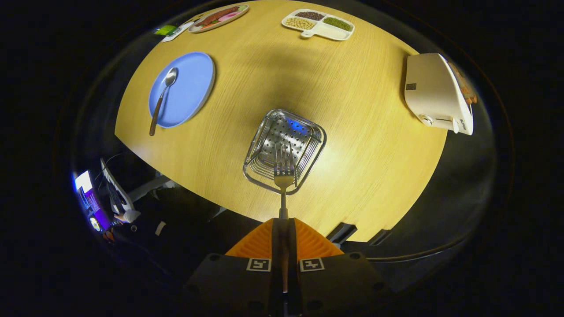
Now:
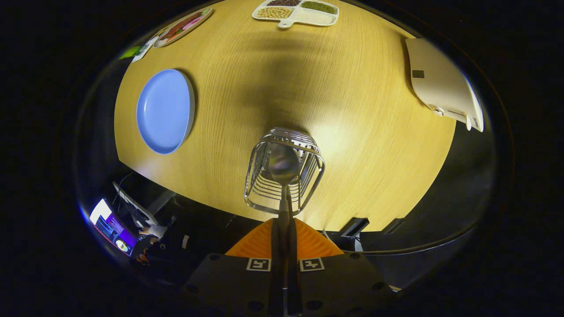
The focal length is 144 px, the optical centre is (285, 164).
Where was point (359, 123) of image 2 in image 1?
[354, 126]
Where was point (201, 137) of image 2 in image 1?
[207, 119]
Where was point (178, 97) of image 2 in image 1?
[197, 80]
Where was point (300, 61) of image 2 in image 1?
[311, 68]
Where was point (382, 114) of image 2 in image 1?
[375, 120]
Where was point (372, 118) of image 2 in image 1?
[366, 122]
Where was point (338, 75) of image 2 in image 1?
[341, 82]
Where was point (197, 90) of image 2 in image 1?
[217, 75]
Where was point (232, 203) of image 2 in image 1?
[218, 192]
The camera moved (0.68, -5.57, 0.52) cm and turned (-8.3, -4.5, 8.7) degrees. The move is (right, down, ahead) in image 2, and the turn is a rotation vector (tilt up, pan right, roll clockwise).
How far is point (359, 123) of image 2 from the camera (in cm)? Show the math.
Match in image 1: (354, 126)
Lens distortion: too large to triangulate
Depth ≈ 20.2 cm
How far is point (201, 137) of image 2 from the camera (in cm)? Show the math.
Match in image 1: (207, 119)
Lens distortion: too large to triangulate
Depth ≈ 23.9 cm
